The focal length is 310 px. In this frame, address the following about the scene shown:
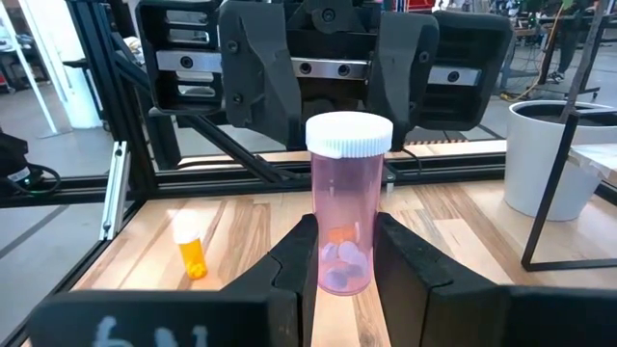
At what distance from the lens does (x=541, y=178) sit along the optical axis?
0.398 meters

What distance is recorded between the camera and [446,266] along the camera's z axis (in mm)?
68

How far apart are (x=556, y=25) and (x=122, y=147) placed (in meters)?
4.820

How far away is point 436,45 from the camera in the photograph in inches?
5.78

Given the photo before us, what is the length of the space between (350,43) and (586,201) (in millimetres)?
441

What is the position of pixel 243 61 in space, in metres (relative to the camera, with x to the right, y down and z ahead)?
(-0.032, -0.053, 0.145)

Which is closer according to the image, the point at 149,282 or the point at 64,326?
the point at 64,326

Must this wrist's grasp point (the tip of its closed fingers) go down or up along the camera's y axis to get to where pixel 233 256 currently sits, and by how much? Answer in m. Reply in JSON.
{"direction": "down", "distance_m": 0.085}

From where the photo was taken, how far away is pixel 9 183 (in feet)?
1.711

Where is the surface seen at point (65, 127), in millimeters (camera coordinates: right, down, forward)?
(-2877, -550, 3589)

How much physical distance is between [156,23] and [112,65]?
1.168 feet

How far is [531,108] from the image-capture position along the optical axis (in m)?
0.451

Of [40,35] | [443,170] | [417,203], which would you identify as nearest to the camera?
[417,203]

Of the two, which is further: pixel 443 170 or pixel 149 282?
pixel 443 170

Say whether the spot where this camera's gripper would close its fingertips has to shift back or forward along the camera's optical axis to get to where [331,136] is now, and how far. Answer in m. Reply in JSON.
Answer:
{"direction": "back", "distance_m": 0.020}

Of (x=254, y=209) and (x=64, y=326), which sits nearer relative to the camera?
(x=64, y=326)

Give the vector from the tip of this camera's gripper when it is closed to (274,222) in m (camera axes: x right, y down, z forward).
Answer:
(-0.067, 0.050, 0.348)

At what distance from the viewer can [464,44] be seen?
6.32 inches

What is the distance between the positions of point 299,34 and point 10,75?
6279 mm

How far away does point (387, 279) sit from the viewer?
89 millimetres

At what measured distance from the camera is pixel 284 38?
13.8 centimetres

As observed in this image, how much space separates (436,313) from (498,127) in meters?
3.591

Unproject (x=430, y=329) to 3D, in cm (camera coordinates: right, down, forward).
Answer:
(2.4, 3.2, 6.4)

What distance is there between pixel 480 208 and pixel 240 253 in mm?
350

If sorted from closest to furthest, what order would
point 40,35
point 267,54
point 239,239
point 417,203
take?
point 267,54 → point 239,239 → point 417,203 → point 40,35

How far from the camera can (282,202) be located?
0.505 metres

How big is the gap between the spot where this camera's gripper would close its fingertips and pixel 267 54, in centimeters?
8.0
